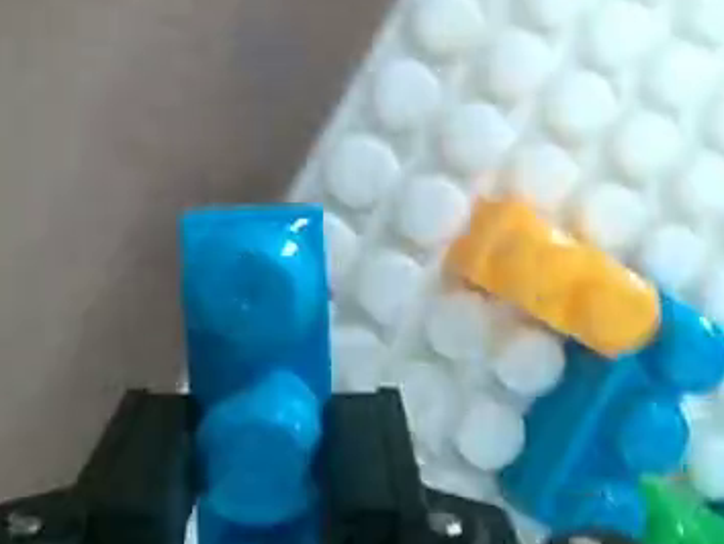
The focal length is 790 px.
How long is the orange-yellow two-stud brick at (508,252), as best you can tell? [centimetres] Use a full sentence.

The actual length of the orange-yellow two-stud brick at (508,252) is close to 7.2 cm.

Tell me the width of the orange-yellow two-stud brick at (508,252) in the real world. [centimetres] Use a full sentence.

The real width of the orange-yellow two-stud brick at (508,252) is roughly 2.9 cm.

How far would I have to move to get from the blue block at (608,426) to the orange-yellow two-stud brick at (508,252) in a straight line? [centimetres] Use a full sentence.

Going straight from the blue block at (608,426) to the orange-yellow two-stud brick at (508,252) covers 7.3 cm.

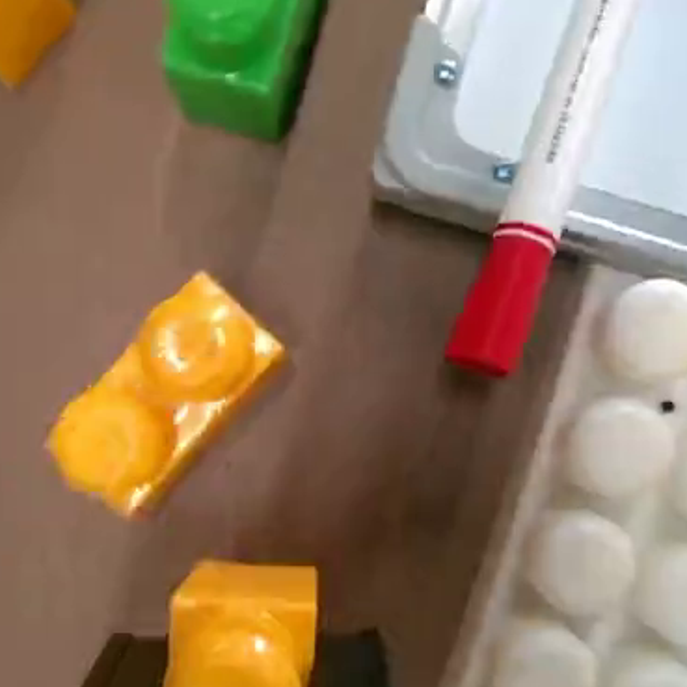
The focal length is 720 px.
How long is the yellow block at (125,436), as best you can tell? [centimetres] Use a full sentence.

The actual length of the yellow block at (125,436) is close to 5.9 cm.

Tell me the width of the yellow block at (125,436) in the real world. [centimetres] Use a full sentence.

The real width of the yellow block at (125,436) is roughly 3.1 cm.

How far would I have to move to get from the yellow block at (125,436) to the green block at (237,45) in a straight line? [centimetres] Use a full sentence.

Going straight from the yellow block at (125,436) to the green block at (237,45) covers 9.9 cm.

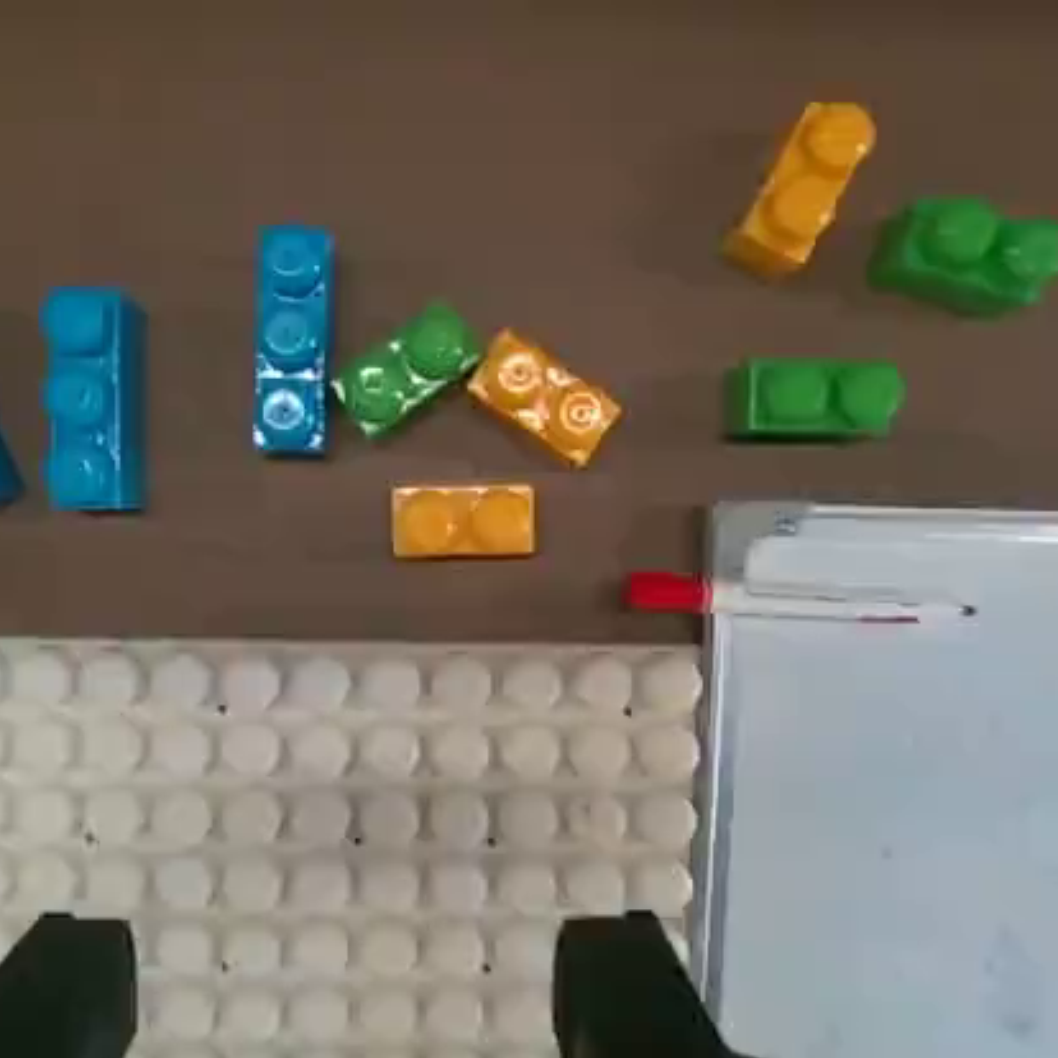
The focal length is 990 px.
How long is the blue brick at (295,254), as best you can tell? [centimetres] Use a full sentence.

The actual length of the blue brick at (295,254) is close to 9.4 cm.

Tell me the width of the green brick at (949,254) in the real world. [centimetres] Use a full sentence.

The real width of the green brick at (949,254) is roughly 7.5 cm.

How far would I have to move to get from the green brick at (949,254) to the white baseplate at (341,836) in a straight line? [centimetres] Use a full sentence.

Going straight from the green brick at (949,254) to the white baseplate at (341,836) covers 36.5 cm.

